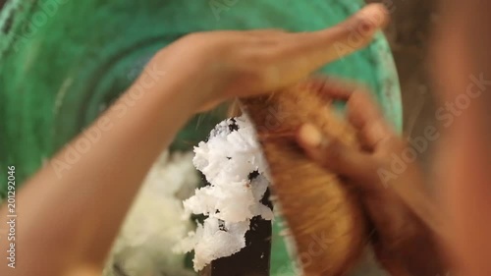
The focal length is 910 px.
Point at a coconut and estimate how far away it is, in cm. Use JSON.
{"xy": [308, 181], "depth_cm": 57.1}
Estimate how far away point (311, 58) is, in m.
0.57
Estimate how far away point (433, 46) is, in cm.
56.8
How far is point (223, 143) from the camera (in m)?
0.57
